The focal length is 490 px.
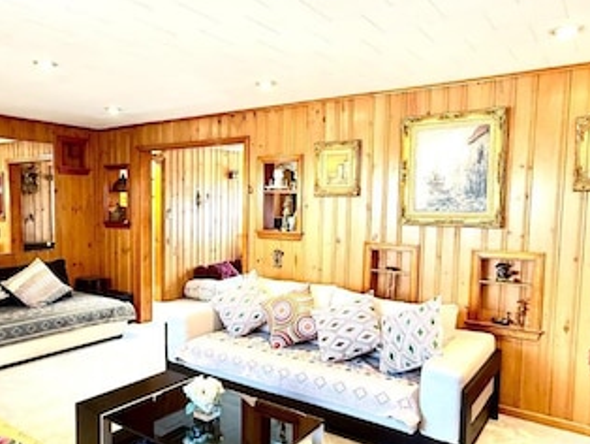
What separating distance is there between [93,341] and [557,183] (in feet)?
14.0

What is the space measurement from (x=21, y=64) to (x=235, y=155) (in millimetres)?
4610

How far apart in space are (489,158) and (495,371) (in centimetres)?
146

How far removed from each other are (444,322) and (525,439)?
85cm

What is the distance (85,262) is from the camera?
5919 millimetres

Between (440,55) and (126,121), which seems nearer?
(440,55)

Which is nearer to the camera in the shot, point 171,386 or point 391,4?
point 391,4

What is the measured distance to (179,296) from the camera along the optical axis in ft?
23.1

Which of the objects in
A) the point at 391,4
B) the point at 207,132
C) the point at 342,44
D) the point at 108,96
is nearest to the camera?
the point at 391,4

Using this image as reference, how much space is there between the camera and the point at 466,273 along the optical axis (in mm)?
3723

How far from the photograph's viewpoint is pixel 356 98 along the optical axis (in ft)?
13.6

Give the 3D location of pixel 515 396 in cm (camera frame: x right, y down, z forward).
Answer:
(152, 123, 356)

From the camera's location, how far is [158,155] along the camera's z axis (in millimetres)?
5908

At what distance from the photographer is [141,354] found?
14.9ft

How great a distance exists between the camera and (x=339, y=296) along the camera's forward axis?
3.88 meters

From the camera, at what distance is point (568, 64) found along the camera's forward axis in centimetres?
337

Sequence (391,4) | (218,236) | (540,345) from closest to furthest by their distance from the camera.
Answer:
(391,4)
(540,345)
(218,236)

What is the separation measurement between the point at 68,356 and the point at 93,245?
6.28ft

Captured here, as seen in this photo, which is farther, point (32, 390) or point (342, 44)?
point (32, 390)

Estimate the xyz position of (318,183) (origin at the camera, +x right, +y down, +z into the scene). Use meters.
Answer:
(0.18, -0.32, 4.33)

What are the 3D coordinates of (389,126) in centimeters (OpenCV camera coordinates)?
(73, -74, 402)

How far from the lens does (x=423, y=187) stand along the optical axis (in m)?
3.88

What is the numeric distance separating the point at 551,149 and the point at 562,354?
1362 millimetres
